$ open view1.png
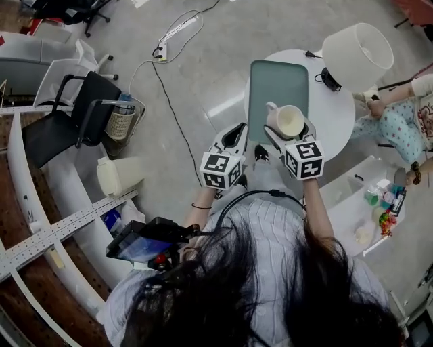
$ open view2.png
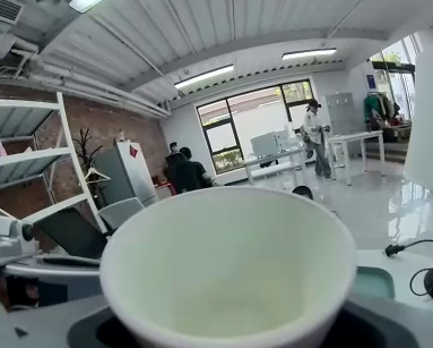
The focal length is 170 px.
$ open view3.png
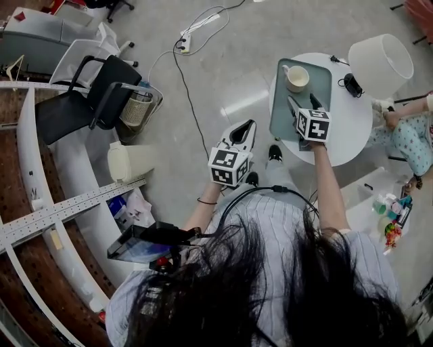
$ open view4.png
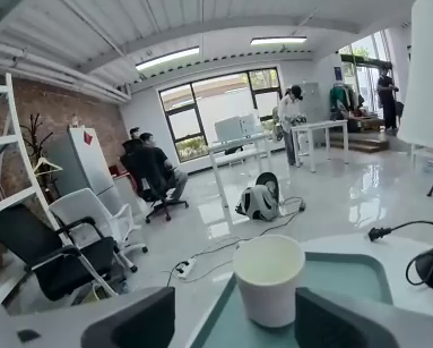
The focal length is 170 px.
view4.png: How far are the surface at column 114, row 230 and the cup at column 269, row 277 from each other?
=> 4.8 feet.
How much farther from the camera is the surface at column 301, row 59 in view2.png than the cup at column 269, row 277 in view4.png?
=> 12.5 feet.
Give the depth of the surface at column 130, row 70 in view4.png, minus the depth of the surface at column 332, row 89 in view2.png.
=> -2.3 feet.
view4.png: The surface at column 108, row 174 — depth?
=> 7.4 feet.
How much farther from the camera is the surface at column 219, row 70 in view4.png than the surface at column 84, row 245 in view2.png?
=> 11.7 feet.
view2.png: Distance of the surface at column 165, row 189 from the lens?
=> 10.1 feet.
